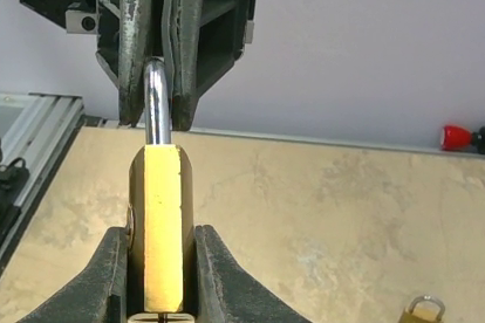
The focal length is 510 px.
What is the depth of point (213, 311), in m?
0.084
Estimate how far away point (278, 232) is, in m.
0.640
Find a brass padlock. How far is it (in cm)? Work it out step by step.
Pixel: (414, 316)
Opposite edges: (404, 311), (443, 313)
Size in the image = sqrt((443 - 404)**2 + (313 - 311)**2) = 39 px
True size ~ 3.7 cm
Distance from the camera = focal length * true size / size in the image = 510 * 3.7 / 39 = 48.4 cm
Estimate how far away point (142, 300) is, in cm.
11.2
